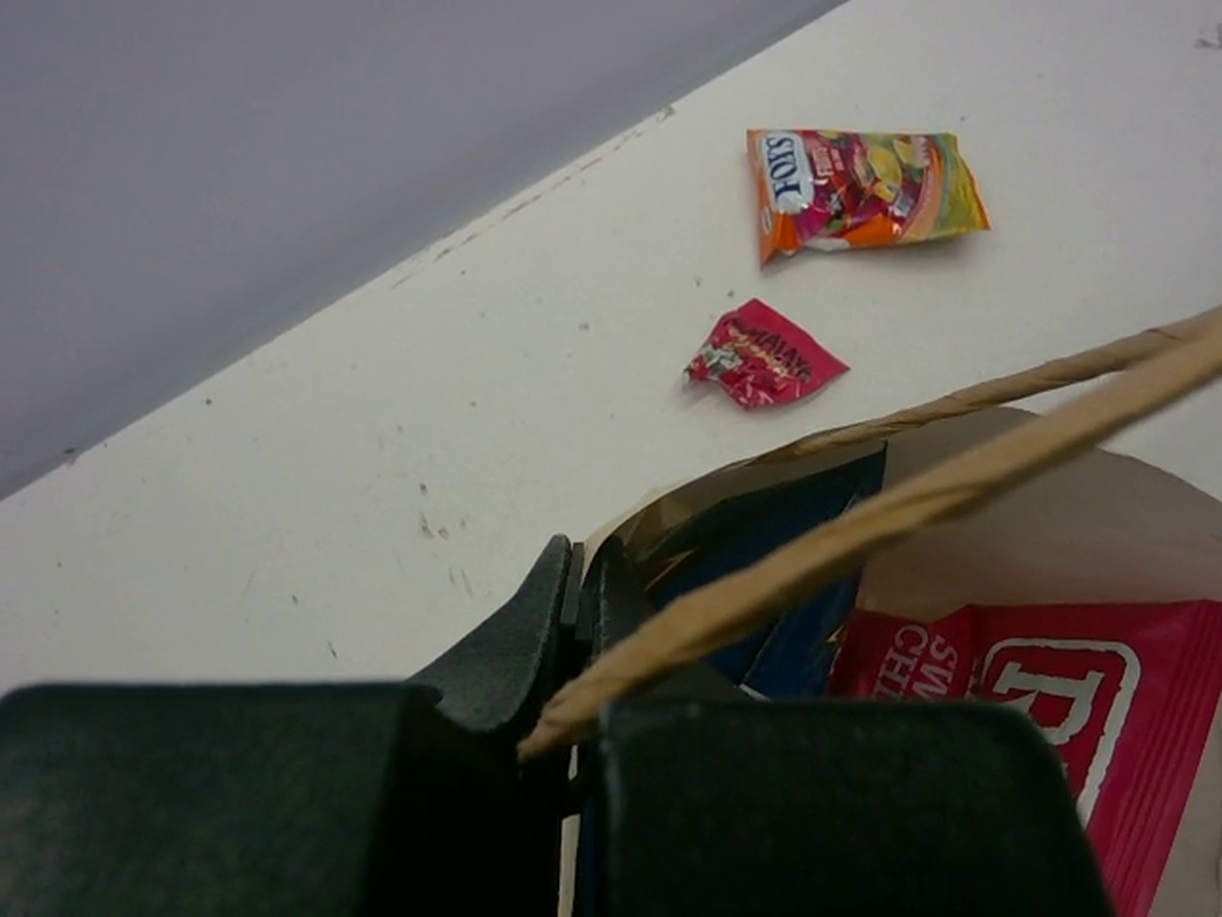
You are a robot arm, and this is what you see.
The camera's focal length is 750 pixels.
To grasp the red wrapper, what opening width is needed?
Answer: roughly 8.1 centimetres
What is the distance between the camera and the red wrapper?
Answer: I'd estimate 48.8 centimetres.
how long the candy pouch is?
Answer: It's 15.5 centimetres long.
